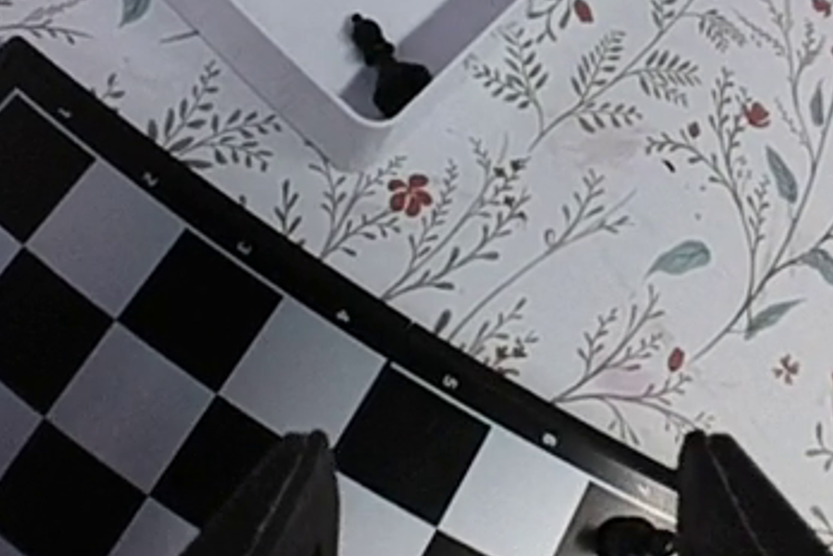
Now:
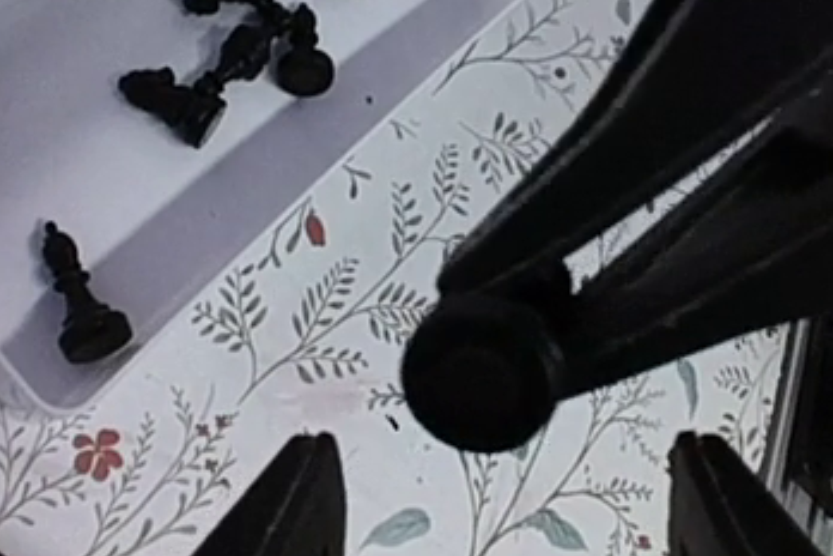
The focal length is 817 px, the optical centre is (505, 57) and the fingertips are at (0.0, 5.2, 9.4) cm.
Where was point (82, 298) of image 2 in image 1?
[389, 64]
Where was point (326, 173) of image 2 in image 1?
out of view
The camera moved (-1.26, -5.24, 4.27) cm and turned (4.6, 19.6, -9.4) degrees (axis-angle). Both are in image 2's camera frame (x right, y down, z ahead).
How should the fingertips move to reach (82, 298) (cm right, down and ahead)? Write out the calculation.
Same point in image 1: (389, 64)
Lens distortion: too large to triangulate
Depth by eye: about 18.1 cm
Right of the camera: about -10.6 cm
Down from the camera: about 6.1 cm
From the fingertips = (right, down, depth) - fingertips = (-10.6, 6.1, 18.1) - (0.0, 5.2, 9.4) = (-10.6, 0.9, 8.7) cm
Between the fingers? no
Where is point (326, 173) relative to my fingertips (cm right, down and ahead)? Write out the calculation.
Same point in image 1: out of view, so can't triangulate
Depth by eye: about 25.8 cm
Right of the camera: about -5.8 cm
Down from the camera: about 3.7 cm
From the fingertips = (right, down, depth) - fingertips = (-5.8, 3.7, 25.8) - (0.0, 5.2, 9.4) = (-5.8, -1.5, 16.4) cm
Between the fingers? no
